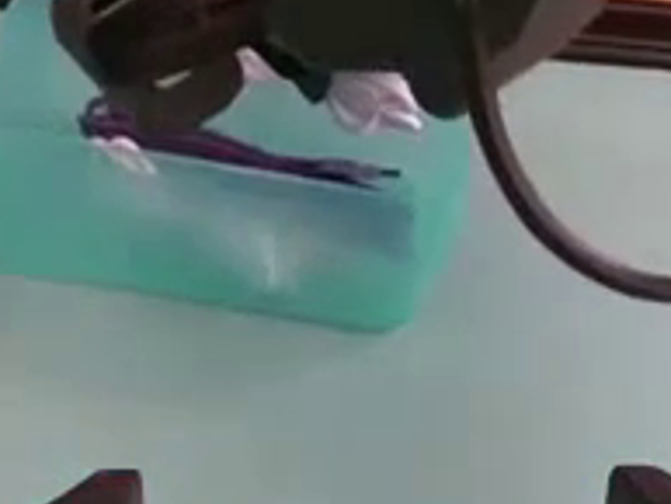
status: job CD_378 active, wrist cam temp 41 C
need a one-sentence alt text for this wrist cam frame A translucent teal bin holding a dark purple item and some pale pink material sits on a pale surface, with dark gripper parts in view.
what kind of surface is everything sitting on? a plain, pale surface
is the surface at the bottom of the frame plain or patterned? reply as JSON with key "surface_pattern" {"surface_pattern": "plain"}
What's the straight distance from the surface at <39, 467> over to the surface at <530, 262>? about 8.5 in
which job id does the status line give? CD_378
